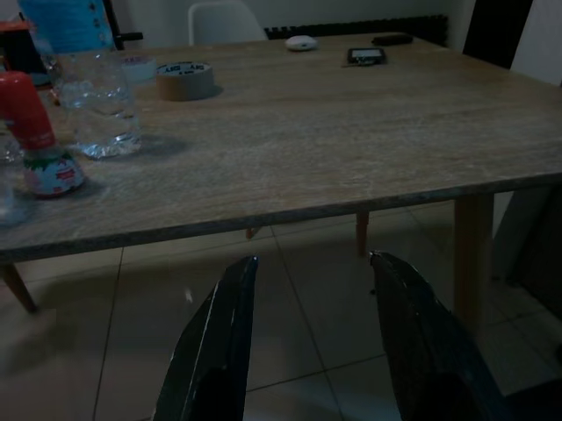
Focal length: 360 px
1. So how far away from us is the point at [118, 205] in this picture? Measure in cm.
about 31.1 cm
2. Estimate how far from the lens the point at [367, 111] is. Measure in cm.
about 48.5 cm
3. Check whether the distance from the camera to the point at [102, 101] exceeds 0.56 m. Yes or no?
no
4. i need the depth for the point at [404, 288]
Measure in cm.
about 8.4 cm
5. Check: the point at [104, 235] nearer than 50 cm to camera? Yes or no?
yes
